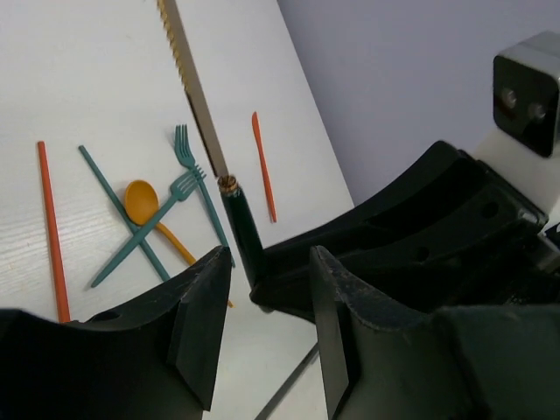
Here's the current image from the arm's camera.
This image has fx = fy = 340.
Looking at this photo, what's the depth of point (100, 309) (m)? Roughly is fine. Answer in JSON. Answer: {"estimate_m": 0.28}
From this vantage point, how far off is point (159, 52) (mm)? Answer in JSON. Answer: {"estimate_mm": 423}
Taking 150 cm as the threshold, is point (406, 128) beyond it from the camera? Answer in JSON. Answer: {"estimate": false}
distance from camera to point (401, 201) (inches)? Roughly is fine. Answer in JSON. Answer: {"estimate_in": 7}
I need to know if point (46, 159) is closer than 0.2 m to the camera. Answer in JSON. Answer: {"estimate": false}
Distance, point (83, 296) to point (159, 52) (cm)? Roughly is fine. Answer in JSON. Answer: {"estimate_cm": 31}
